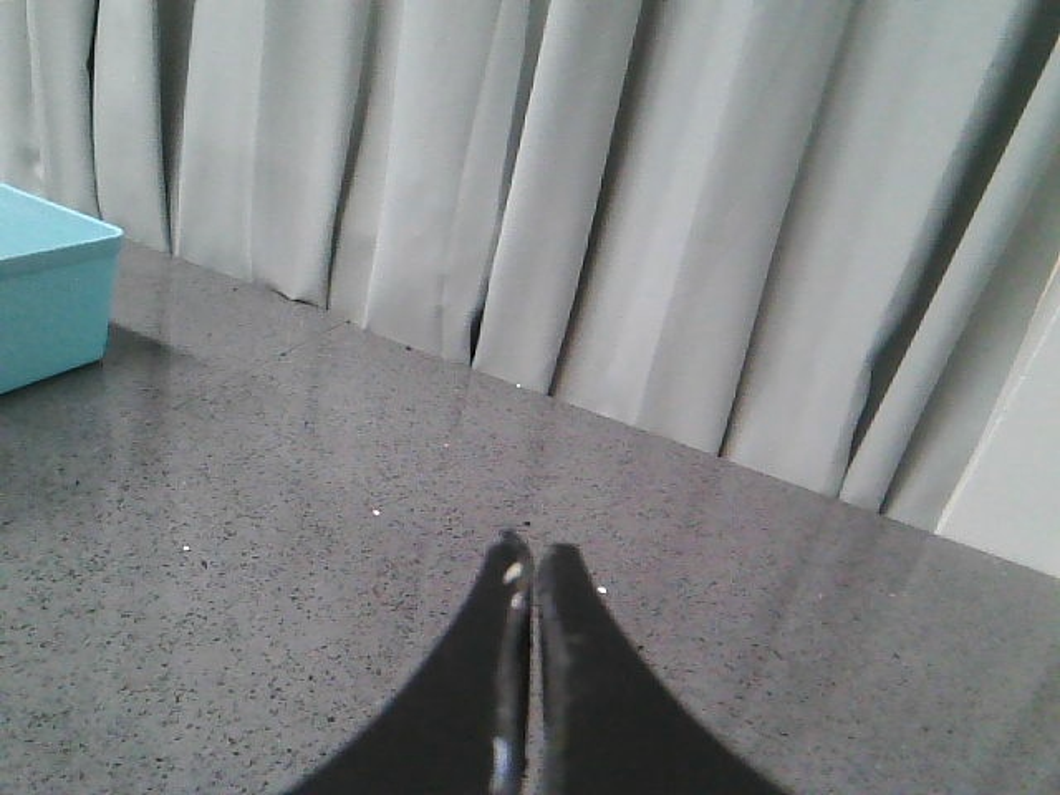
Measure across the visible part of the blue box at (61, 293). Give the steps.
True size ≈ 12.4 cm
Edge pixels: (61, 206), (61, 371)
Size in pixels = 371 - 206 = 165 px
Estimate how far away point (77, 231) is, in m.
0.60
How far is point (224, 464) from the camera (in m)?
0.54
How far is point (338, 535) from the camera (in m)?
0.50
